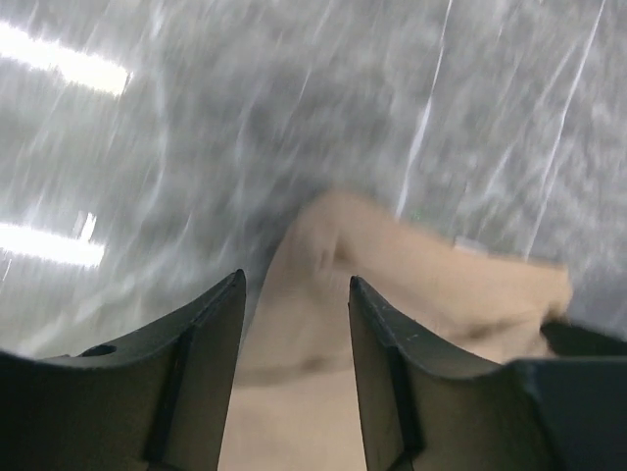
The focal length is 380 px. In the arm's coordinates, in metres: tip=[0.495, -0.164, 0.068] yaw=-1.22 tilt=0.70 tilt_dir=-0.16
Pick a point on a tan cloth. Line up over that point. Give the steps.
Tan cloth: at (292, 419)
Going straight down, the gripper lands at: (265, 249)
Offset right in the picture ~ 0.014 m
Offset up in the picture ~ -0.110 m
Picture right, in the arm's axes = (cos(yaw), sin(yaw)) = (cos(-1.22), sin(-1.22)) = (0.344, -0.939)
Picture up, in the arm's axes = (-sin(yaw), cos(yaw)) = (0.939, 0.344)
Move = offset right * picture right + offset up * picture up = 0.014 * (0.344, -0.939) + (-0.110) * (0.939, 0.344) = (-0.098, -0.051) m
Target = tip + move = (0.495, -0.164) + (-0.098, -0.051) = (0.397, -0.215) m
Distance to move = sqrt((-0.098)**2 + (-0.051)**2) = 0.110 m
Lined up before the move (within 0.02 m)? 0.110 >= 0.02, so no
